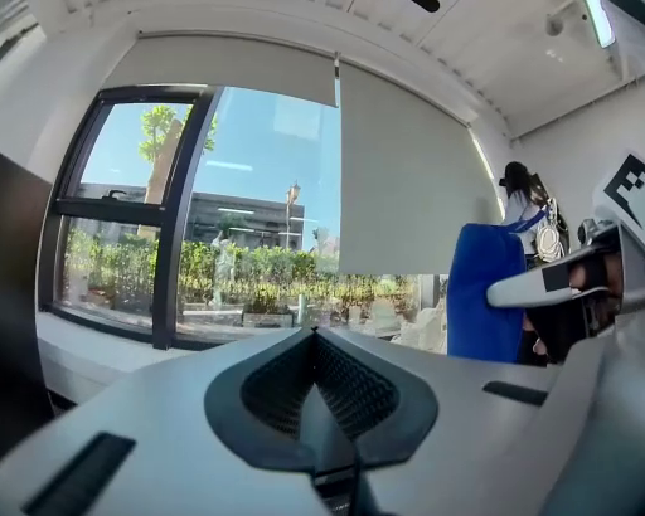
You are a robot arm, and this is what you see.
**Camera-to-point [253, 81] range? Answer in a sentence.**
The range from the camera to point [253, 81] is 0.86 meters.

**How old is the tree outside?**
Can't tell from the photo

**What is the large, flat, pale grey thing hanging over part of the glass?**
A roller blind

**At what distance from the camera does point [353, 112] appear? Answer in a sentence.**
Looking through the camera, point [353, 112] is about 1.10 meters away.

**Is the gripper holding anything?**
No, there is nothing visible between the gripper's jaws.

